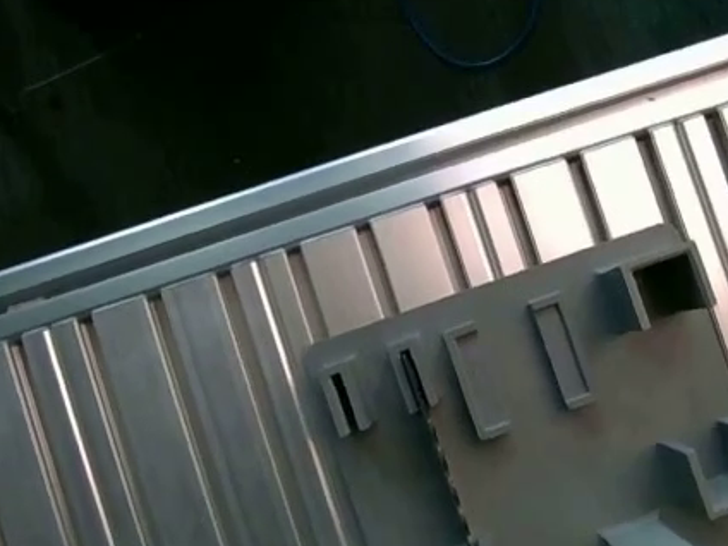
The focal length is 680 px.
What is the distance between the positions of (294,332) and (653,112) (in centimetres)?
22.8

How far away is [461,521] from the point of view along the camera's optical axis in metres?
0.341

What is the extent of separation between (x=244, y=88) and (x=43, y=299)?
90.4 centimetres

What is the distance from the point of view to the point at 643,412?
338mm

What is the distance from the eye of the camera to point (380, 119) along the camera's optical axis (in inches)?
46.98

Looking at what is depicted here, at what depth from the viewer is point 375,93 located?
3.942 ft

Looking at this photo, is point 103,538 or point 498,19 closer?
point 103,538

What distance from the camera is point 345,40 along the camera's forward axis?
1221 millimetres

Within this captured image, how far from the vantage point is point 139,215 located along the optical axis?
3.990 feet

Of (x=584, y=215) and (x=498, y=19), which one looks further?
(x=498, y=19)

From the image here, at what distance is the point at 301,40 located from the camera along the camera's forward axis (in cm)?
122.8

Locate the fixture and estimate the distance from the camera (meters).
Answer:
(610, 476), 0.337 meters

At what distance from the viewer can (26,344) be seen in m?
0.382

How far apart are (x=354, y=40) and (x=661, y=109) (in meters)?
0.932

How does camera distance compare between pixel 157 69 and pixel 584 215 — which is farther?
pixel 157 69

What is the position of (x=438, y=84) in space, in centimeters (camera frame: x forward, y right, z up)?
(119.3, 13.1, 32.5)

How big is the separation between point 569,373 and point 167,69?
108.7 cm

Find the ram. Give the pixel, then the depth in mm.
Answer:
(445, 459), 346 mm

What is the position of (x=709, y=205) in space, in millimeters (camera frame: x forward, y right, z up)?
(352, 187, 37)
